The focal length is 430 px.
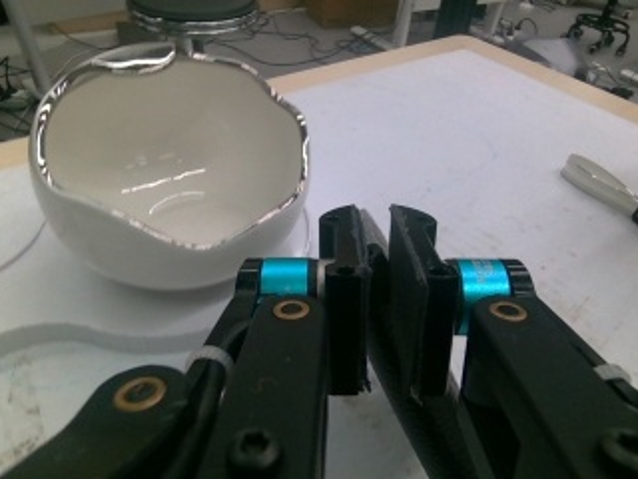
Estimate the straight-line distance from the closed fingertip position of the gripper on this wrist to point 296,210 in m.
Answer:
0.118

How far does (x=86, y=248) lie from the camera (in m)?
0.199

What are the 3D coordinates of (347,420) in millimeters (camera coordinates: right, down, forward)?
(14, 88, 211)

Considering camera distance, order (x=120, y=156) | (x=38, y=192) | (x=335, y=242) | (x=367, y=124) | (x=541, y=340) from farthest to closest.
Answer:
1. (x=367, y=124)
2. (x=120, y=156)
3. (x=38, y=192)
4. (x=335, y=242)
5. (x=541, y=340)

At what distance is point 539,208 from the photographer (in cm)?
34.6

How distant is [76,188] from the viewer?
225mm

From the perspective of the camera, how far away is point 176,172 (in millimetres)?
280

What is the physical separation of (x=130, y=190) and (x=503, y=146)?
335 mm

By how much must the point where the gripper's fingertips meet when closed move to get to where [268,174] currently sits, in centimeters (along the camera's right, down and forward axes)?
(-4.5, -4.7, 15.4)

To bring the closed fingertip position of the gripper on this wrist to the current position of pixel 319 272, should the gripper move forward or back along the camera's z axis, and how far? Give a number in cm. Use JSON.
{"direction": "back", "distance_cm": 2.6}

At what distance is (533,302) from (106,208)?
0.530ft

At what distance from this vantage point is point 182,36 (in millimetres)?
1009

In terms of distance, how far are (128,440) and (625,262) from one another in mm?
355

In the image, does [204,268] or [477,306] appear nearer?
[477,306]

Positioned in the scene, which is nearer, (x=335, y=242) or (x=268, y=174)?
(x=335, y=242)

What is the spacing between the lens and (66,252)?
260 mm

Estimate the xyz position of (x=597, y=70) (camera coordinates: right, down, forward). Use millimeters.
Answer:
(1559, -946, 2352)

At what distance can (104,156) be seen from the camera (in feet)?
0.804

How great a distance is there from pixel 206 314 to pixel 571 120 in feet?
1.462

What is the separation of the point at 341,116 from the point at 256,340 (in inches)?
15.39

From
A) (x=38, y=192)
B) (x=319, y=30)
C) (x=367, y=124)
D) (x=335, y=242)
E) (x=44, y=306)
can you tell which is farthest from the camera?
(x=319, y=30)

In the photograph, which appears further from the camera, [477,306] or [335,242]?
[335,242]

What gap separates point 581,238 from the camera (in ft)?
1.057

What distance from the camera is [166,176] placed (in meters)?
0.276

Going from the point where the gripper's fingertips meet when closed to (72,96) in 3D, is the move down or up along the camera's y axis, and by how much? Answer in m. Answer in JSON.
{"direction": "up", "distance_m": 0.076}

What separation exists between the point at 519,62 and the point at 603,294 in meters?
0.440

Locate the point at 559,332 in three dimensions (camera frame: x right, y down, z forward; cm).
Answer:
(3.7, 1.4, 6.6)
